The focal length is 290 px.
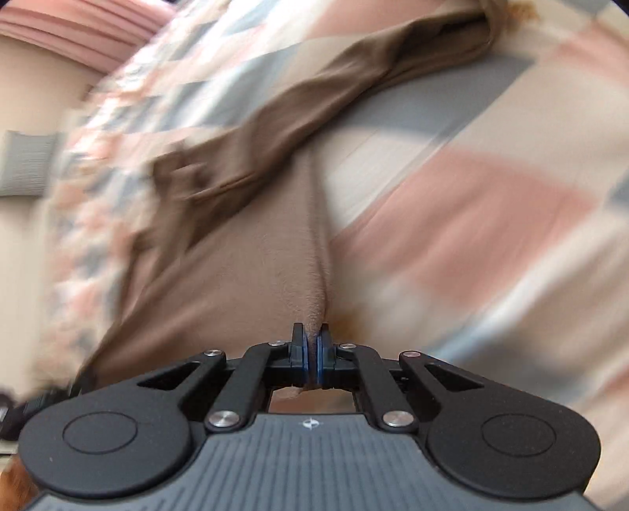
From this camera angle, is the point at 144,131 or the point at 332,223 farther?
the point at 144,131

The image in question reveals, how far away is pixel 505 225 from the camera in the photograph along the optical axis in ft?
0.609

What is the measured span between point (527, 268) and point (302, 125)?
216 millimetres

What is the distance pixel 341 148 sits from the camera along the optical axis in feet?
0.835

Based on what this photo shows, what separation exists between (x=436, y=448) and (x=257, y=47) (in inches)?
20.37

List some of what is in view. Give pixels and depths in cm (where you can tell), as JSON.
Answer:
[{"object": "brown garment", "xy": [252, 267]}, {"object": "quilt", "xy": [472, 220], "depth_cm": 20.0}]

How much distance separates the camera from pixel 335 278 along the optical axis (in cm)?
24.5

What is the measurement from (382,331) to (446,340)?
0.168ft

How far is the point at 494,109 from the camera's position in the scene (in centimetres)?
19.0

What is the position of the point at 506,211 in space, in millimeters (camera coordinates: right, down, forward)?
(145, -43, 186)

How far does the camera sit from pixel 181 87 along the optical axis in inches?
20.92

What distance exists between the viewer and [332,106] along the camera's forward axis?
232mm

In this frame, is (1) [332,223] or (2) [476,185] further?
(1) [332,223]

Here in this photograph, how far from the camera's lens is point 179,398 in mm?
61

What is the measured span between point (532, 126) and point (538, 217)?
0.263ft

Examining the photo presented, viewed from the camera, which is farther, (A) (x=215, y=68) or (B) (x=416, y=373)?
(A) (x=215, y=68)

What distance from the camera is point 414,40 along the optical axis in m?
0.206

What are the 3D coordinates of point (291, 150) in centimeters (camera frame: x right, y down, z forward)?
(-2.2, -10.5, 24.8)
